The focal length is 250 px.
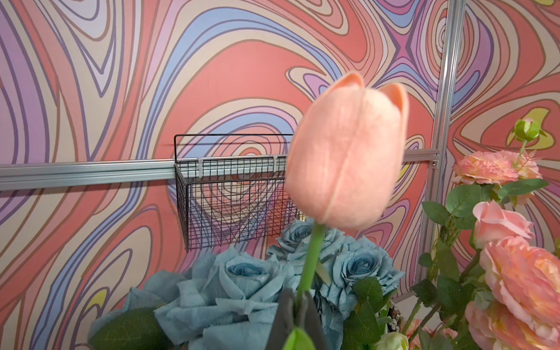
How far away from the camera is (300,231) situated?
0.32 metres

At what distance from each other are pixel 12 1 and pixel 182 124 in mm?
261

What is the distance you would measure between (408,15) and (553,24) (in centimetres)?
31.5

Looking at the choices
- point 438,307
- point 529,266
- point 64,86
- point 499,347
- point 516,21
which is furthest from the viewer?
point 516,21

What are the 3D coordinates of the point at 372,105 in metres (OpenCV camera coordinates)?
(0.028, -0.020, 0.075)

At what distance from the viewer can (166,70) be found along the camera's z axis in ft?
1.50

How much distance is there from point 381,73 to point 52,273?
2.622ft

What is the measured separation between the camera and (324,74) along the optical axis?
602 mm

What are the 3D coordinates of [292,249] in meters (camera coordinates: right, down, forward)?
(0.015, 0.081, 0.303)

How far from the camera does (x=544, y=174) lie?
57.5cm

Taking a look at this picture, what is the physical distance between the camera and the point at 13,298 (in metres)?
0.42

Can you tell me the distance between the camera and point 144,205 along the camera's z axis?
0.48m

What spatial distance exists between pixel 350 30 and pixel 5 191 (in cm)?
71.3

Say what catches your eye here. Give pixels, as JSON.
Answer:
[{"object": "salmon-pink tulip", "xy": [347, 148]}]

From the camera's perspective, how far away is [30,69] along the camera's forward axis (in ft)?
1.24

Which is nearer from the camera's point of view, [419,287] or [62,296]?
[419,287]

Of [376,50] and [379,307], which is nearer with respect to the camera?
[379,307]

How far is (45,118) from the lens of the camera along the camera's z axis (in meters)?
0.40
